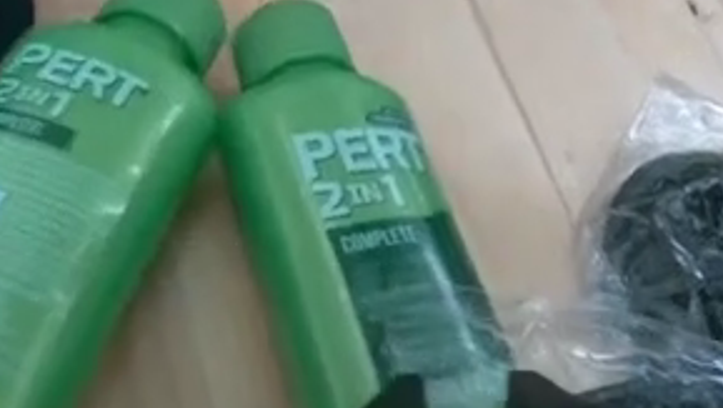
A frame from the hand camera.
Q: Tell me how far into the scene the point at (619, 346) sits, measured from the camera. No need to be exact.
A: 15 centimetres.
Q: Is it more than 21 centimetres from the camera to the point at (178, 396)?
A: No.
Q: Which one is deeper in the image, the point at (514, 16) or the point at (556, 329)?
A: The point at (514, 16).
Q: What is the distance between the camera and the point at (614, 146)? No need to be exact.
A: 20 centimetres.
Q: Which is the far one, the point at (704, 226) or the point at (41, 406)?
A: The point at (704, 226).
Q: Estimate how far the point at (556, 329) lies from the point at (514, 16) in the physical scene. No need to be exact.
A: 9 centimetres.
